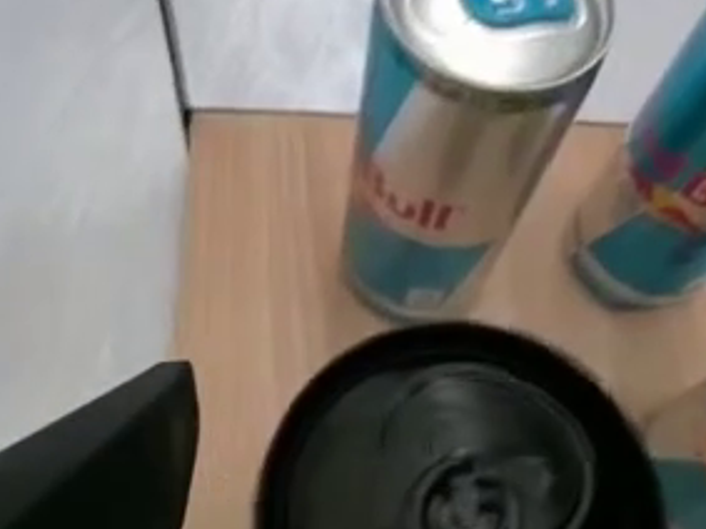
[request] Need depth of the point at (550, 328) from the camera.
[reply] approx. 286 mm
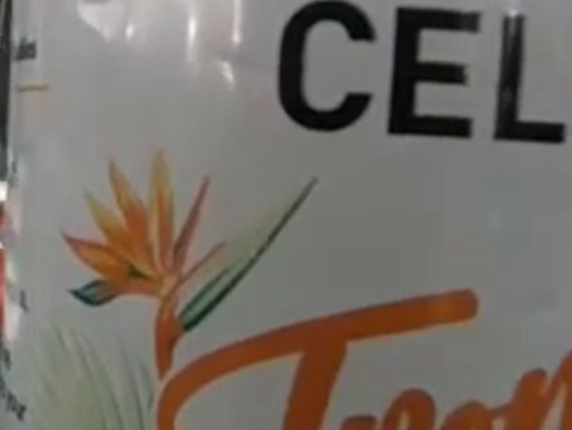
[request] Need depth of the point at (377, 385) from the camera.
[reply] approx. 55 mm
